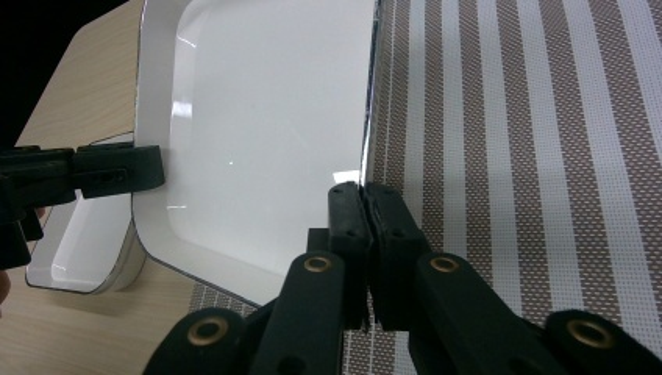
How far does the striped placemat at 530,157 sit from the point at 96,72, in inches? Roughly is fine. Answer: About 23 inches.
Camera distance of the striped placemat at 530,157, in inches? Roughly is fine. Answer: About 7 inches.
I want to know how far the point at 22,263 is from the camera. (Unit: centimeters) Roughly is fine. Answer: About 16 centimeters.
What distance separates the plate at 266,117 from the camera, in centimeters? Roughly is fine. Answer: About 16 centimeters.
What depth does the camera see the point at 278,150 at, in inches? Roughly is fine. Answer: About 6 inches.
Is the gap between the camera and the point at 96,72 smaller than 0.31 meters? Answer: No.
